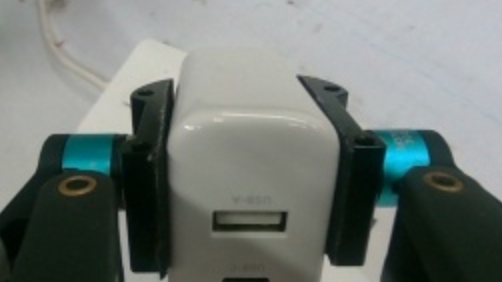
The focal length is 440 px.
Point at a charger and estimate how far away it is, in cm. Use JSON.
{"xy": [251, 139], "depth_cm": 8.0}
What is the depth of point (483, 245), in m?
0.061
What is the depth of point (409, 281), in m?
0.073
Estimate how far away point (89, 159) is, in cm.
9.0
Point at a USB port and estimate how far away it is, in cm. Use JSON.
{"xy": [227, 221], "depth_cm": 8.8}
